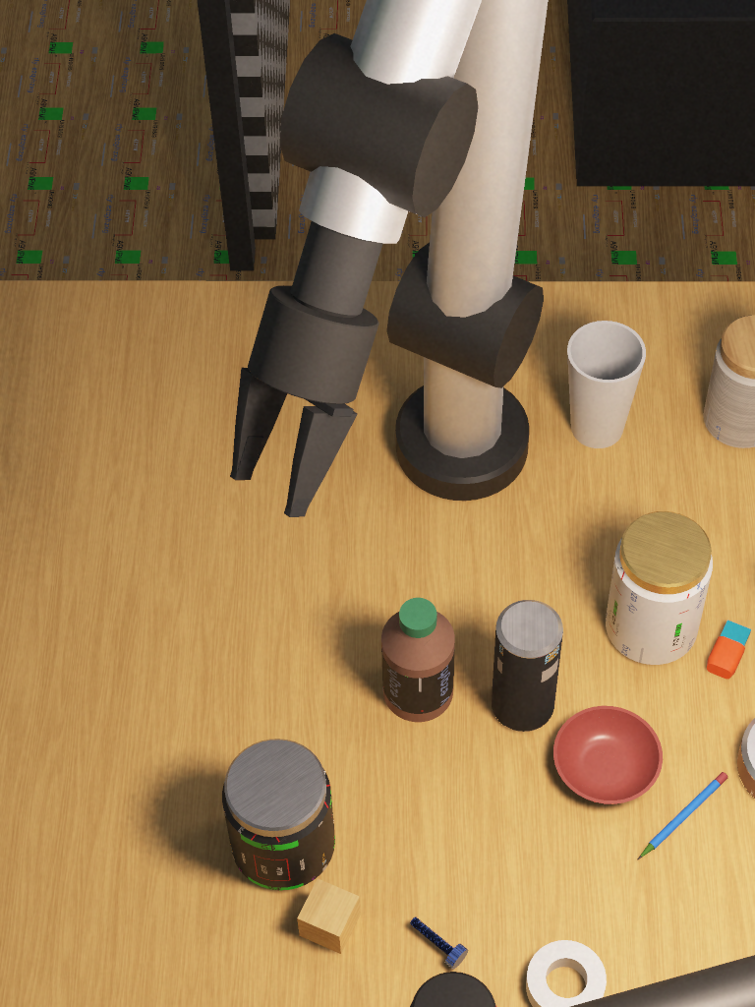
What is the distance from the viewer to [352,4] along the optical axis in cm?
350.0

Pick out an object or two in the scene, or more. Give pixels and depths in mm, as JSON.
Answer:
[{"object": "jar", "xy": [659, 587], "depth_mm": 1595}]

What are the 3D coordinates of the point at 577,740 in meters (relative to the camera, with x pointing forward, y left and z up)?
(1.650, -0.166, -0.196)

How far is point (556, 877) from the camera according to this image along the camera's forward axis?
5.226 feet

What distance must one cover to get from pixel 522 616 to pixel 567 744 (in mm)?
138

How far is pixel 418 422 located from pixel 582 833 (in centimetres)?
41.0

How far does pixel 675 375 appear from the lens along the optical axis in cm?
187.0

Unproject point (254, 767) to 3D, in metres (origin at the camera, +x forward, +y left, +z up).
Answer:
(1.526, 0.095, -0.202)

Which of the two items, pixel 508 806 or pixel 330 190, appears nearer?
pixel 330 190

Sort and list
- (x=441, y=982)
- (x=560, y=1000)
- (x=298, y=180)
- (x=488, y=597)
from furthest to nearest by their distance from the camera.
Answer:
(x=298, y=180) > (x=488, y=597) > (x=560, y=1000) > (x=441, y=982)

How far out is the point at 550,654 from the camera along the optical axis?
1562mm

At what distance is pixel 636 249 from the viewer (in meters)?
3.17

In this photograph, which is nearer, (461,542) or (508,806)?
(508,806)

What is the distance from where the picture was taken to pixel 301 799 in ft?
4.96

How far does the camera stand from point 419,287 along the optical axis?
64.30 inches

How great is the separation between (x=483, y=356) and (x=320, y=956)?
0.50 meters

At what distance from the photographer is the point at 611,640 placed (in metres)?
1.70

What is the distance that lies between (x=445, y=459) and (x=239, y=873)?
0.42 m
